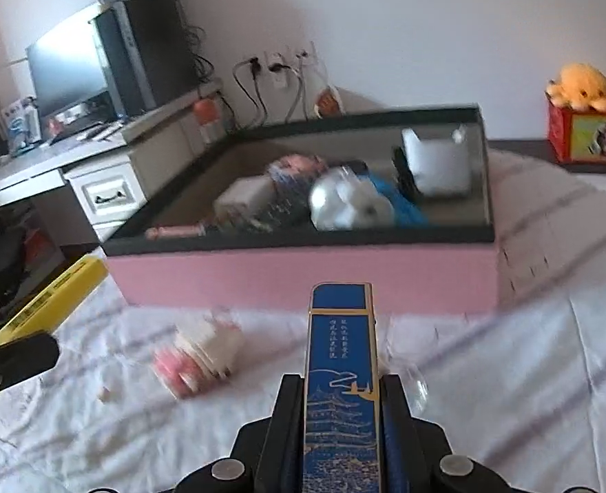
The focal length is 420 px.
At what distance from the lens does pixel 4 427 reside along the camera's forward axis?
0.751ft

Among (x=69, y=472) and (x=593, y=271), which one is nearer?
(x=69, y=472)

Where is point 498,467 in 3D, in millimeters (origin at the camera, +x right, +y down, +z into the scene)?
(79, 89, 142)

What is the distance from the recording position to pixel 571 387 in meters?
0.16

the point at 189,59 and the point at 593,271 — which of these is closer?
the point at 593,271

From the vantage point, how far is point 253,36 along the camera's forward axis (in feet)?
4.28

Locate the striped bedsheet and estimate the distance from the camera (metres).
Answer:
(553, 396), 0.161 metres

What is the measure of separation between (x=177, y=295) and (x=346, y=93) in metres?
1.18

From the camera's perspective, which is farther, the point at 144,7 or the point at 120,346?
the point at 144,7

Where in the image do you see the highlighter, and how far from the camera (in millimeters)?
(50, 303), 177 millimeters

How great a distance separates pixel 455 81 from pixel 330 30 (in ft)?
1.38

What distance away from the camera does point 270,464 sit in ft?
0.25

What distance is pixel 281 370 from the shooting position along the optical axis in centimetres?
22.6

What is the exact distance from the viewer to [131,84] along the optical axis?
1163mm

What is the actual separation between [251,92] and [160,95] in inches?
13.23

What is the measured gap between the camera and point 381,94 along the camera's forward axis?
1.29 meters

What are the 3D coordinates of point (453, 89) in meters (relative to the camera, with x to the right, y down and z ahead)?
(0.458, -0.499, 1.205)

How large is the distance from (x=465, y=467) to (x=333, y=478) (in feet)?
0.09

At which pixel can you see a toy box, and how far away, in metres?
(604,134), 0.919 metres

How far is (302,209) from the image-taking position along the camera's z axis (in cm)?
34.5
